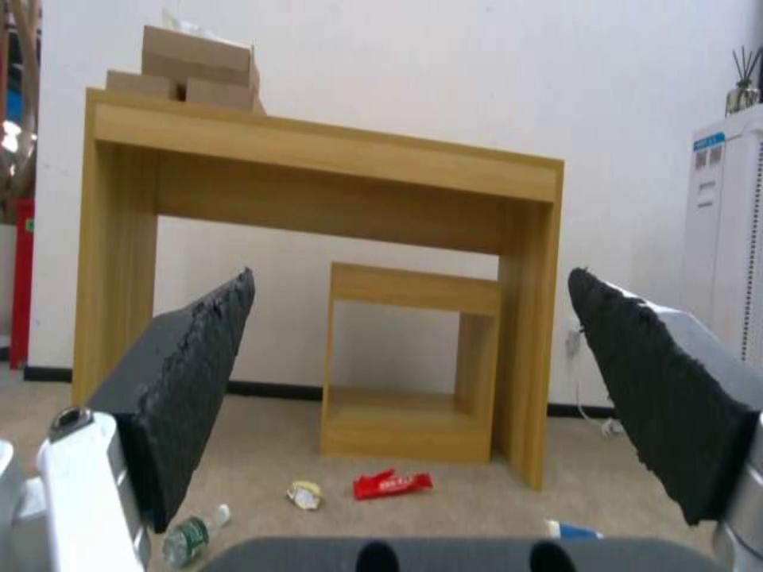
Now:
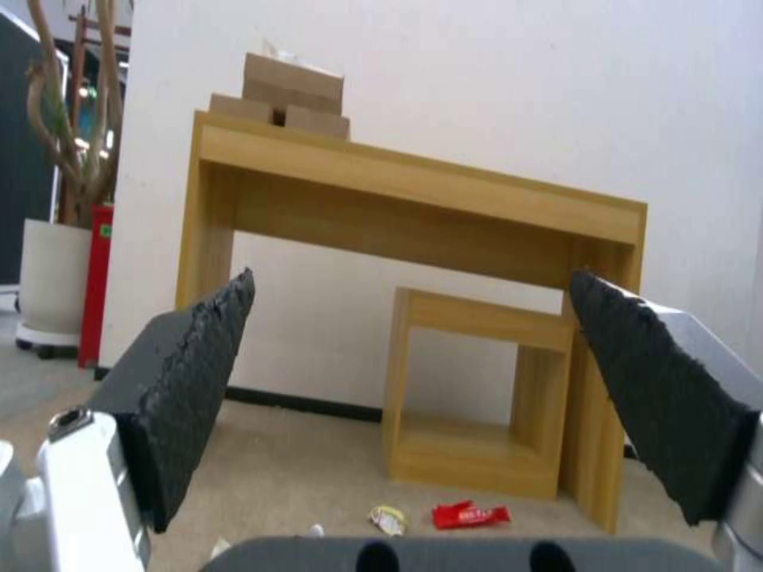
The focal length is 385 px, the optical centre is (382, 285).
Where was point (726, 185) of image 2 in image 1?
[663, 142]
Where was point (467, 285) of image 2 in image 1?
[409, 257]
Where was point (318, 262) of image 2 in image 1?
[255, 244]
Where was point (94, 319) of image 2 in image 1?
[24, 318]
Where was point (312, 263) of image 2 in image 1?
[249, 245]
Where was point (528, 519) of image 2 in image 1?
[455, 483]
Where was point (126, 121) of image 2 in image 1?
[41, 106]
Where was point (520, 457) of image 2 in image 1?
[454, 424]
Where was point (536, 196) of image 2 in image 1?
[453, 159]
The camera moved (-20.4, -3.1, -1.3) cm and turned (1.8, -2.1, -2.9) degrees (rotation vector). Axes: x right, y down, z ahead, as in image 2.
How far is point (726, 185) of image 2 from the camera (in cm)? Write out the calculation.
Same point in image 1: (663, 142)
Lens distortion: small, but non-square pixels can throw off triangulation
Depth by eye ≈ 189.1 cm
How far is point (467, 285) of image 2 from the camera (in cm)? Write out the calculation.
Same point in image 1: (409, 257)
Lens distortion: small
Corrected for the turn = (409, 257) rotated by (-1.8, 2.1, 2.9) degrees = (424, 271)
Shift in x = 424 - 467 = -43 px
Pixels from centre = 424 - 382 = 42 px
Depth = (focal length * move right - pixels from centre * move ahead) / shift = (385 * (-20.4) - 42 * (-1.3)) / (-43) = (-7854 - (-54.6)) / (-43) = -7799.4 / (-43) = 181.4 cm
